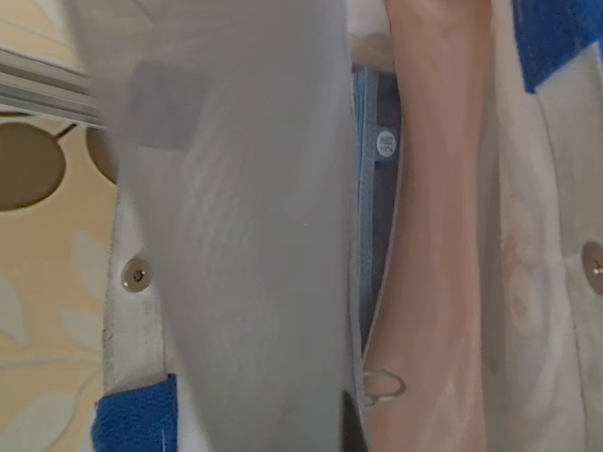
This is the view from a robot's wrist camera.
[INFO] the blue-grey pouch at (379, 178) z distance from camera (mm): 268
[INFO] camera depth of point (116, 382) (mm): 231
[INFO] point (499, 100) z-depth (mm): 172
